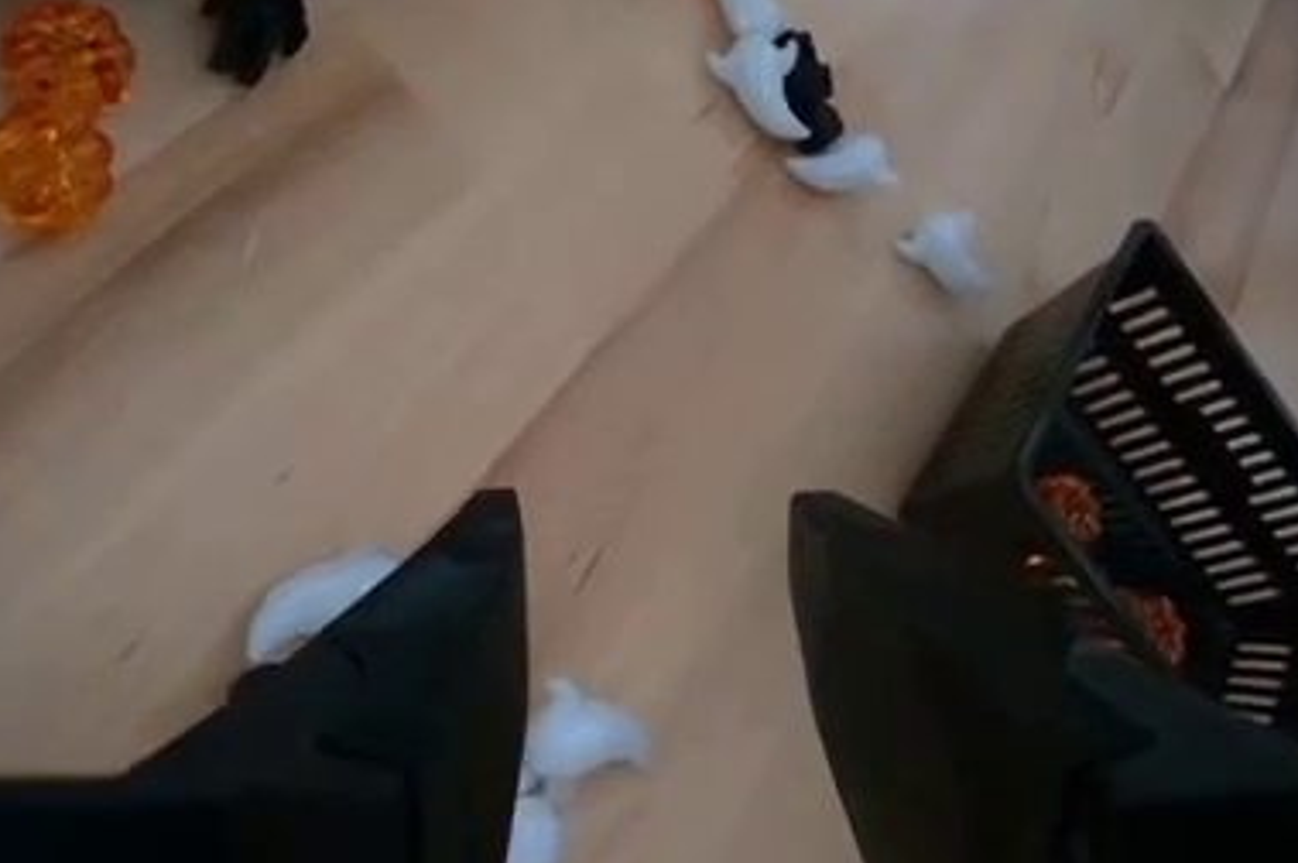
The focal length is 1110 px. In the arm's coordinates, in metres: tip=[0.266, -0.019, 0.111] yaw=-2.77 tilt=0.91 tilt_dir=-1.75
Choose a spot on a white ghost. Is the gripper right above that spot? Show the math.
White ghost: at (313, 587)
Spot straight below the gripper: (267, 655)
Gap right in the image ~ 0.005 m
Gap up in the image ~ 0.011 m
Image right, in the arm's axes = (cos(yaw), sin(yaw)) = (cos(-2.77), sin(-2.77)) = (-0.932, -0.363)
Image up, in the arm's axes = (-sin(yaw), cos(yaw)) = (0.363, -0.932)
Move = gap right * image right + gap up * image up = 0.005 * (-0.932, -0.363) + 0.011 * (0.363, -0.932) = (-0.001, -0.012) m
Target = tip + move = (0.266, -0.019) + (-0.001, -0.012) = (0.265, -0.031) m
Length of the move = sqrt((-0.001)**2 + (-0.012)**2) = 0.012 m
Lined up (within 0.02 m)? 0.012 < 0.02, so yes
